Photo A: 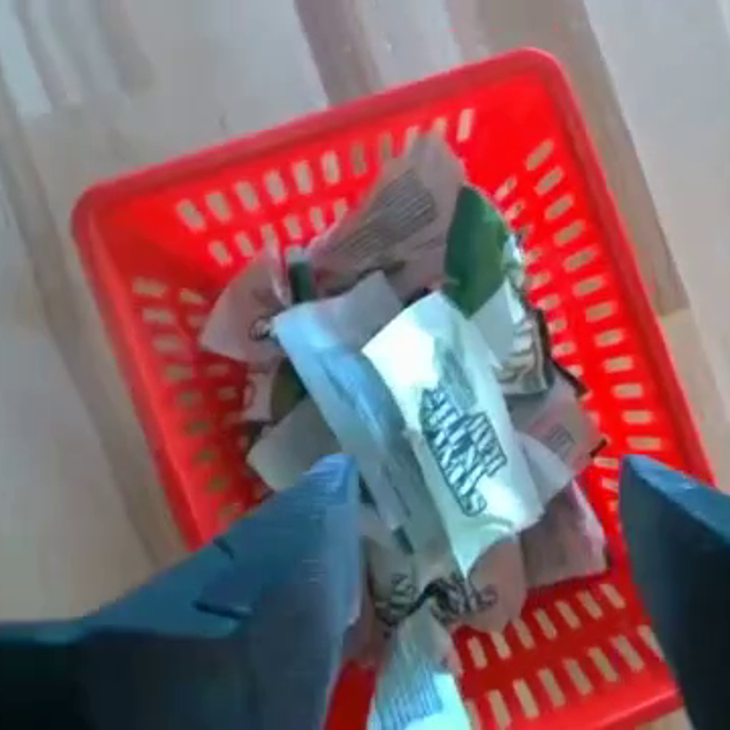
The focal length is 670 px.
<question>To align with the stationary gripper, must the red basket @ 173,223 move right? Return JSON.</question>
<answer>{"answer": true}</answer>
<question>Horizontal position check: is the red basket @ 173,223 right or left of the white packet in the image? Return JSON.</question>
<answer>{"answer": "left"}</answer>
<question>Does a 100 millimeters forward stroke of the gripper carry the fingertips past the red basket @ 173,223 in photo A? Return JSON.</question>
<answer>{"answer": true}</answer>
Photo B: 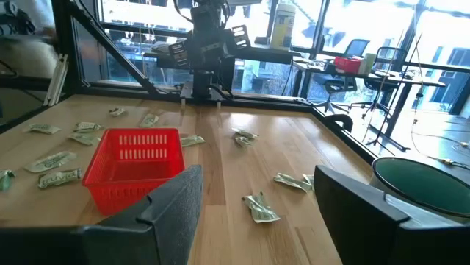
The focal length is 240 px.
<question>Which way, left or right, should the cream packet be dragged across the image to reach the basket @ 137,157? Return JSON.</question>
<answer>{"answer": "left"}</answer>
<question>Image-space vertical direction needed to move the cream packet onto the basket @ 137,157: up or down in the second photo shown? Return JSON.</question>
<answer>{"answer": "up"}</answer>
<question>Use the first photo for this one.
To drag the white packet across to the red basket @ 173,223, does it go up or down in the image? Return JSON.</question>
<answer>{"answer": "up"}</answer>
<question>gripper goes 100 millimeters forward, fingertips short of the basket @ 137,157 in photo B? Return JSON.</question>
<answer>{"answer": true}</answer>
